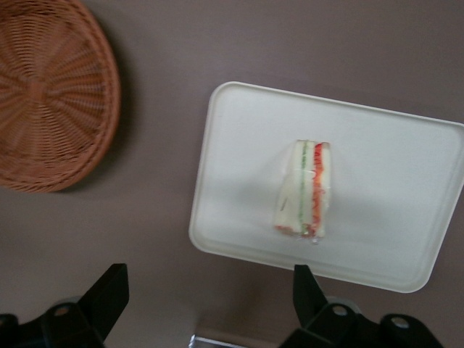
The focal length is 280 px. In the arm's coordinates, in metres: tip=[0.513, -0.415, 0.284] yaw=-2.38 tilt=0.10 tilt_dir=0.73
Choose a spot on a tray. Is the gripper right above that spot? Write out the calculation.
Tray: at (399, 162)
Where the gripper would land: (242, 182)
Offset right in the image ≈ 0.228 m
Offset up in the image ≈ 0.031 m
Image right, in the arm's axes = (cos(yaw), sin(yaw)) = (cos(-2.38), sin(-2.38)) = (-0.724, -0.690)
Image up, in the arm's axes = (-sin(yaw), cos(yaw)) = (0.690, -0.724)
Move = offset right × image right + offset up × image up = 0.228 × (-0.724, -0.690) + 0.031 × (0.690, -0.724) = (-0.144, -0.180) m
New position = tip + move = (0.513, -0.415) + (-0.144, -0.180) = (0.369, -0.595) m
Distance to move = √((-0.144)² + (-0.180)²) = 0.231 m
Lined up (within 0.02 m)? 0.231 ≥ 0.02, so no
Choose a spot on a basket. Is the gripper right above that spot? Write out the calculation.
Basket: at (60, 94)
Where the gripper would land: (242, 182)
Offset right in the image ≈ -0.271 m
Offset up in the image ≈ 0.136 m
Image right, in the arm's axes = (cos(yaw), sin(yaw)) = (cos(-2.38), sin(-2.38)) = (-0.724, -0.690)
Image up, in the arm's axes = (-sin(yaw), cos(yaw)) = (0.690, -0.724)
Move = offset right × image right + offset up × image up = -0.271 × (-0.724, -0.690) + 0.136 × (0.690, -0.724) = (0.290, 0.089) m
New position = tip + move = (0.513, -0.415) + (0.290, 0.089) = (0.803, -0.326) m
Distance to move = √(0.290² + 0.089²) = 0.303 m
Lined up (within 0.02 m)? 0.303 ≥ 0.02, so no
